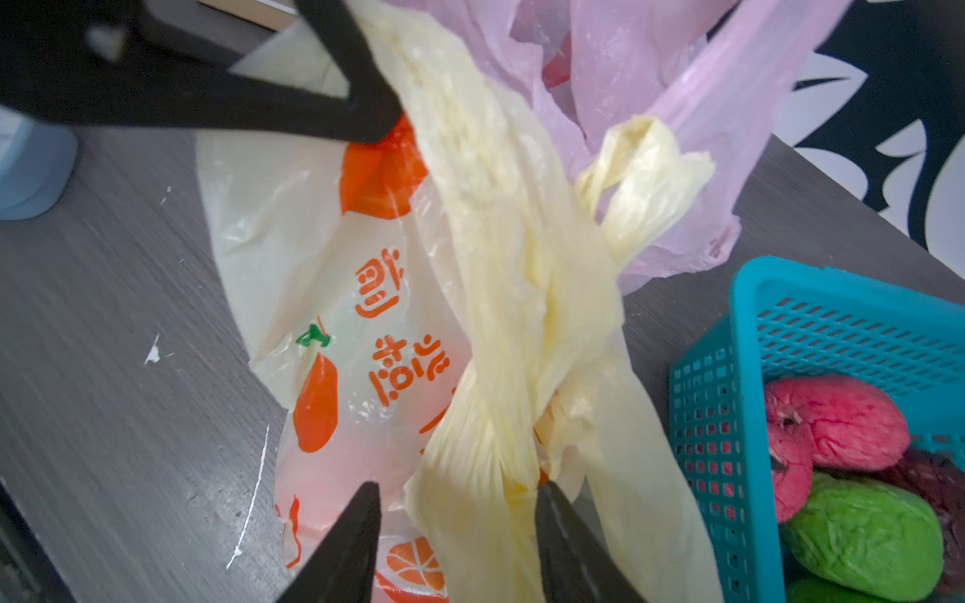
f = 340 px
**Question:** The gripper needs to line up with the teal basket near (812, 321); what side-to-side move does that take (mm)? Format: JSON Positive means right.
**Answer:** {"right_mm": 212}

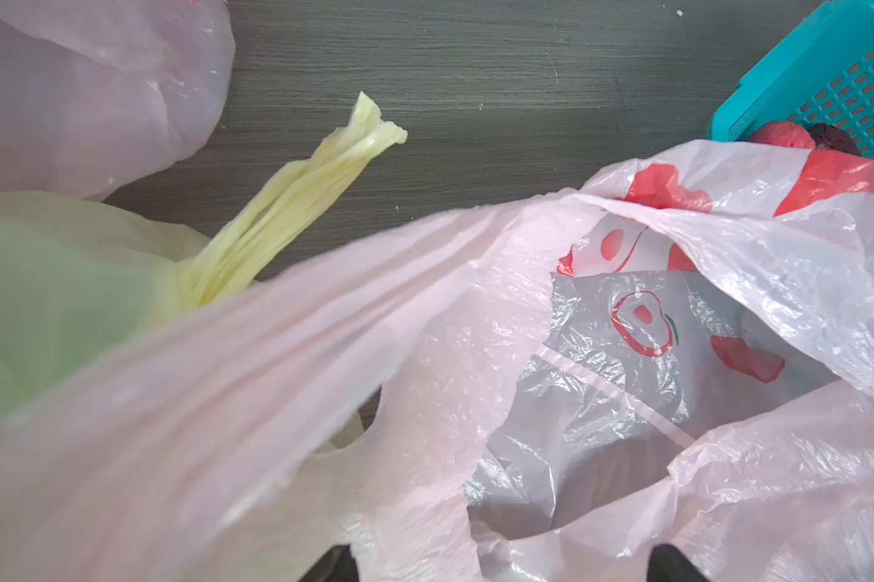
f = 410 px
**Question:** The gripper needs to line up with the bag near (39, 276); what side-to-side move does that take (mm)? Format: JSON Positive means right.
**Answer:** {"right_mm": -138}

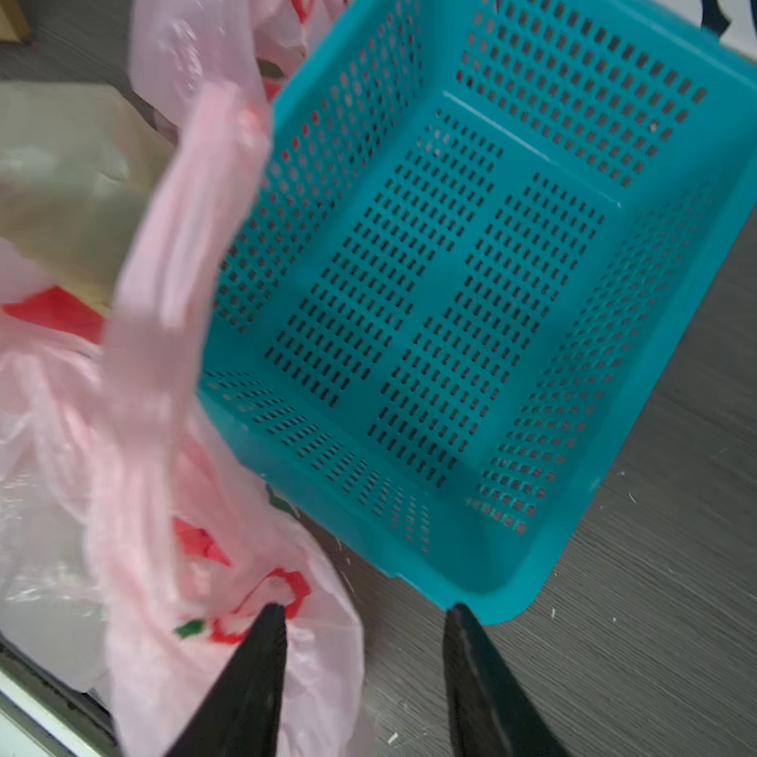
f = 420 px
**Question:** The gripper needs to line up with the teal basket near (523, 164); what side-to-side move does that take (mm)? Format: JSON Use signs: + is right.
**Answer:** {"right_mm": 114}

